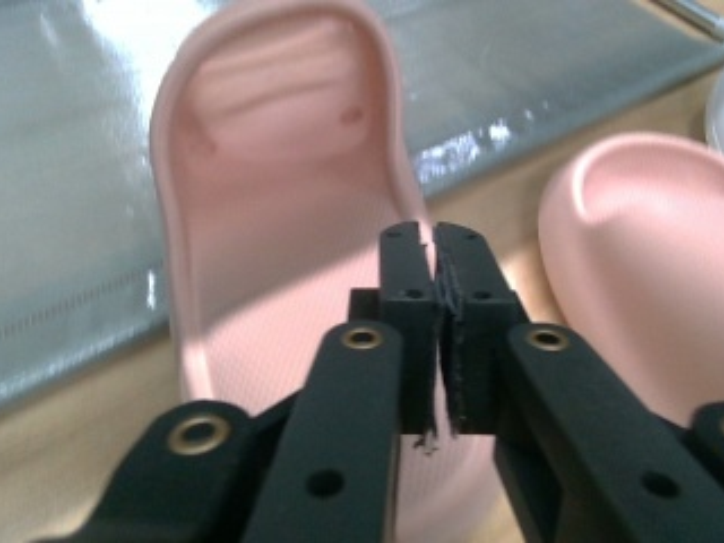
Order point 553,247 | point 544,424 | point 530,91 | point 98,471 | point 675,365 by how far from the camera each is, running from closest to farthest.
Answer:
point 544,424 → point 675,365 → point 98,471 → point 553,247 → point 530,91

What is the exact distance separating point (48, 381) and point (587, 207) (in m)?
0.201

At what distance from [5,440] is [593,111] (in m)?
0.293

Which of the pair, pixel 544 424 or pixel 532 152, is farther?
pixel 532 152

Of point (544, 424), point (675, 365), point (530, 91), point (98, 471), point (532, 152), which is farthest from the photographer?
point (530, 91)

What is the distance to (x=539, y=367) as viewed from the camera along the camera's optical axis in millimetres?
66

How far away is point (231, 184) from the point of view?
206 millimetres

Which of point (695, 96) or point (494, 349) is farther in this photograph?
point (695, 96)

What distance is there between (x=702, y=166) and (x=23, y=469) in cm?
27.0

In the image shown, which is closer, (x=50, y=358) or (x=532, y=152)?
(x=50, y=358)

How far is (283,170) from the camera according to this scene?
20.9cm

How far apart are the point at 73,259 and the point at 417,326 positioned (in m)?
0.174

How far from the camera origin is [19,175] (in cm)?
22.6

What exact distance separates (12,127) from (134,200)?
8.1cm

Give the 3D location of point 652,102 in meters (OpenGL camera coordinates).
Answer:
(0.168, 0.098, -0.271)

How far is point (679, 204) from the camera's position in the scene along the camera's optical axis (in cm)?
15.2

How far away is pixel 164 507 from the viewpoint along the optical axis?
51 millimetres

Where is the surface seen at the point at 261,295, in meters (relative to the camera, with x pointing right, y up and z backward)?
(-0.029, -0.007, -0.145)

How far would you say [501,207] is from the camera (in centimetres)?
22.5

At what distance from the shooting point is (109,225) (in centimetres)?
21.1

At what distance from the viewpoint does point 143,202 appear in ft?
0.716

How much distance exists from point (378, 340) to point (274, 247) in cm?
9.4

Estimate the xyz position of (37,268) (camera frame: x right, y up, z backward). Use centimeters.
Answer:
(-12.6, 0.1, -19.8)
